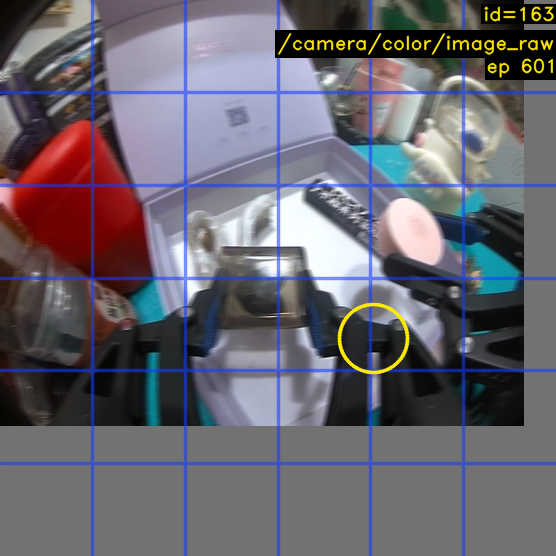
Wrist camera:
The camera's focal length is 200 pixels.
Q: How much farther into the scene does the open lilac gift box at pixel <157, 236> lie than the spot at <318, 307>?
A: 7.9 centimetres
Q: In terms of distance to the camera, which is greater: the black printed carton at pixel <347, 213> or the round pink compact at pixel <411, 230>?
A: the black printed carton
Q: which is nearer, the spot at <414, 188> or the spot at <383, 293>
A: the spot at <383, 293>
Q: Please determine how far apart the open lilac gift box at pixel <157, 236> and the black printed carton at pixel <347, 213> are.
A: 18.0 centimetres
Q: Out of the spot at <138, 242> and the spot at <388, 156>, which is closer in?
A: the spot at <138, 242>
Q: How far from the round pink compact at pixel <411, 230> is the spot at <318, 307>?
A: 7.1 centimetres
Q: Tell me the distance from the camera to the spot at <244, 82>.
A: 16.1 centimetres
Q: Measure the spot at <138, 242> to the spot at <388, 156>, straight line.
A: 36.9 centimetres
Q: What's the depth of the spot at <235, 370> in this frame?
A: 12.5 centimetres
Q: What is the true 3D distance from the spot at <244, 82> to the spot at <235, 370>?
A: 25.4 centimetres
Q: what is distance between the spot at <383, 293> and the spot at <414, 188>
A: 13.2 centimetres
